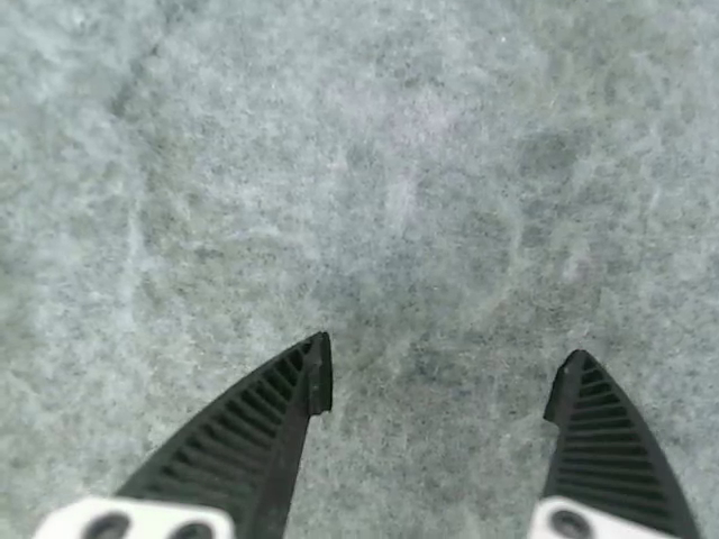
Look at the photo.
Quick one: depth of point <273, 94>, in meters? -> 0.139 meters
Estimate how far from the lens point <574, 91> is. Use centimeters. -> 14.5 centimeters
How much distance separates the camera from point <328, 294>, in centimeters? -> 14.2 centimeters
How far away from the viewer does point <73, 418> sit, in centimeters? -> 13.8 centimeters
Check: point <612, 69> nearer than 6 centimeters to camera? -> no
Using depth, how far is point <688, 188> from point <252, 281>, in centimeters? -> 12.9 centimeters
